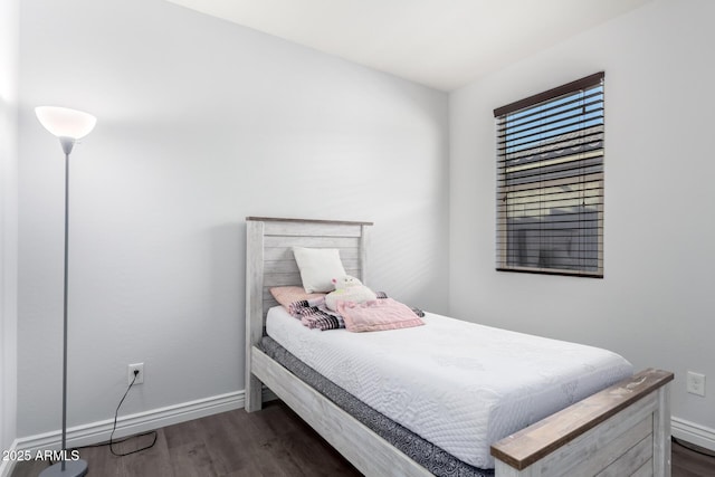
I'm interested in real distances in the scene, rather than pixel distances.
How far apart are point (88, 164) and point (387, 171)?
2.10 metres

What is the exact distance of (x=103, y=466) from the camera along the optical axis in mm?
1845

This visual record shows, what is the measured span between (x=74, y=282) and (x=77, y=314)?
0.57ft

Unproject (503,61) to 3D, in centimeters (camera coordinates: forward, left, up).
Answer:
(306, -118, 143)

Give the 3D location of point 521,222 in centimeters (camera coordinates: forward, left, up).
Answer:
(309, -133, 13)

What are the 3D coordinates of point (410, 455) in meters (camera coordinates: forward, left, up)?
(1.25, -0.17, -0.71)

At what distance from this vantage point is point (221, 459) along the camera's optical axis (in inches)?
75.2

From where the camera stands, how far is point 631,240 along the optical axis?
236cm

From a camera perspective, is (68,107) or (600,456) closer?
(600,456)

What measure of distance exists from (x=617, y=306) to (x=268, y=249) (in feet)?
7.52

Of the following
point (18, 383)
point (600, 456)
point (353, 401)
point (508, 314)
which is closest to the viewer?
point (600, 456)

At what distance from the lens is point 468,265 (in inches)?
136

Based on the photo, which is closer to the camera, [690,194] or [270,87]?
[690,194]

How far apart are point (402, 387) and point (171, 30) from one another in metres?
2.42

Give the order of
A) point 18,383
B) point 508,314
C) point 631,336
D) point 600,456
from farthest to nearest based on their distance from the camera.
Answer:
point 508,314, point 631,336, point 18,383, point 600,456

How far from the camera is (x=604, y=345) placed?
8.18 feet

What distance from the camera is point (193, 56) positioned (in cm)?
239

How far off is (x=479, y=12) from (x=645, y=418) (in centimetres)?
234

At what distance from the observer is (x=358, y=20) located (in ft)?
8.16

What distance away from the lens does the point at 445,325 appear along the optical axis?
2.09 meters

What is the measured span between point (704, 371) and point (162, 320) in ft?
10.1

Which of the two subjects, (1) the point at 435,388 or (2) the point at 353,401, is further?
(2) the point at 353,401

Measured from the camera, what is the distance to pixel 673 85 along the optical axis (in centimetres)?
219
